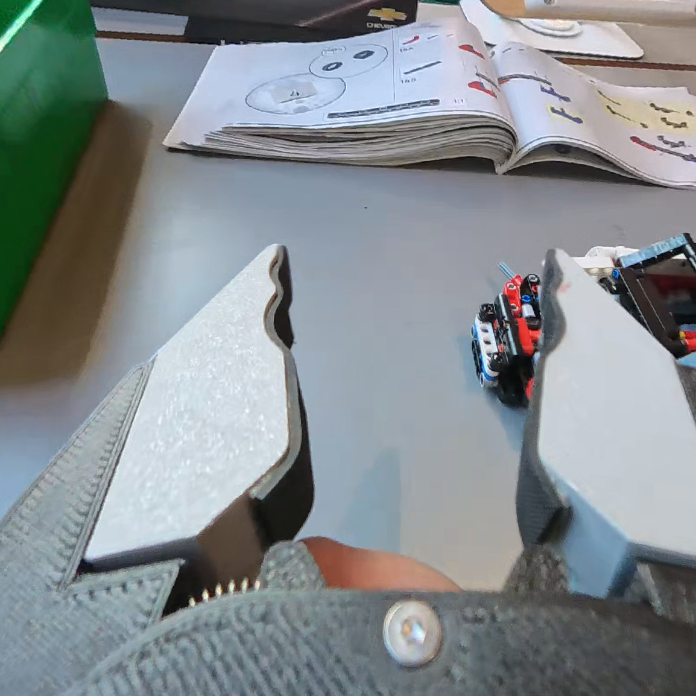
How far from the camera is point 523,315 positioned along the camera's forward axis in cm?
25.1

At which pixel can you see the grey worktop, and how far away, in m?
[403,235], 0.325 m

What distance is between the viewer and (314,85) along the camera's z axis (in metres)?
0.41

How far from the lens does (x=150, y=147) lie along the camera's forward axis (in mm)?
378

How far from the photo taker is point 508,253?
0.32 meters

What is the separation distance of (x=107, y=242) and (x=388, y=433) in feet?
0.69

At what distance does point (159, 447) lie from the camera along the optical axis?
3.19 inches

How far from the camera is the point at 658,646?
48mm

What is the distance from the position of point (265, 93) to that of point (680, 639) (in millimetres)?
454

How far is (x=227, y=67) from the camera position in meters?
0.45

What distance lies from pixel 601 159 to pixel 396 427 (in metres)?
0.30

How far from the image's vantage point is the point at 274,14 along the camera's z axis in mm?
520

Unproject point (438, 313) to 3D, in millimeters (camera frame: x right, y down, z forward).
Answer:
(57, -22, 285)

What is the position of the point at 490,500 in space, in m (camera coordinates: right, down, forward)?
(0.066, 0.067, 0.221)

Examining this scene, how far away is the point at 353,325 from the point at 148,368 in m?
0.19
